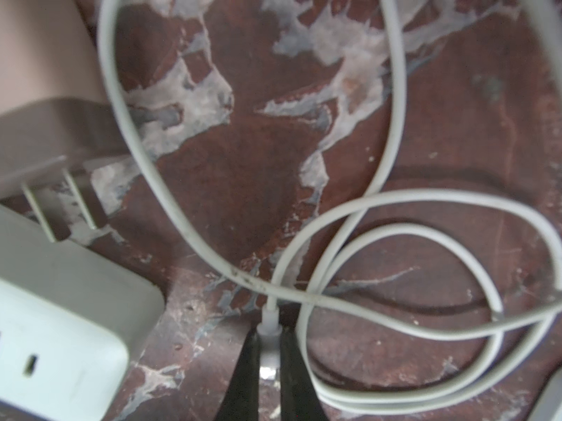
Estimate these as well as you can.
Q: Check whether the distance from the camera to the spot at (381, 327) is below 16 centimetres.
A: Yes.
Q: What's the distance from my viewpoint to the white power strip at (28, 309)?
A: 6.2 centimetres.
Q: How far does the camera sit from the spot at (319, 255)?
A: 9.0 centimetres or so.
Q: Please tell me the depth of the spot at (284, 244) as seen from the camera.
A: It's 8.7 centimetres away.
Q: How far is the spot at (319, 255) away from the white power strip at (28, 309)?
A: Best guess: 9.0 centimetres.
Q: Estimate how far from the lens the spot at (530, 77) is.
A: Roughly 7.7 centimetres.
Q: Are the camera and the spot at (9, 218) separated by more than 3 centimetres?
A: Yes.
Q: depth of the spot at (149, 302)
A: Maybe 8.0 centimetres.
